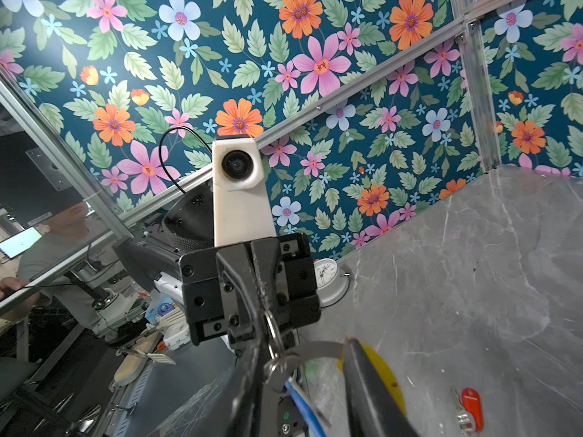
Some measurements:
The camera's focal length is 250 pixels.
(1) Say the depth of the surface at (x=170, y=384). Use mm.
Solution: 659mm
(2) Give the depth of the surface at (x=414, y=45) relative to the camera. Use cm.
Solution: 60.7cm
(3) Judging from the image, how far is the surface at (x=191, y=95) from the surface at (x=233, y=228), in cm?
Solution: 53.7cm
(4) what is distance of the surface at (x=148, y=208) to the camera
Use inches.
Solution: 25.7in
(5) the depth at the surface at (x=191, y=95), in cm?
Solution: 60.1cm
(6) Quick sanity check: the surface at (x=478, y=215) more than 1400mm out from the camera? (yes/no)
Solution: no
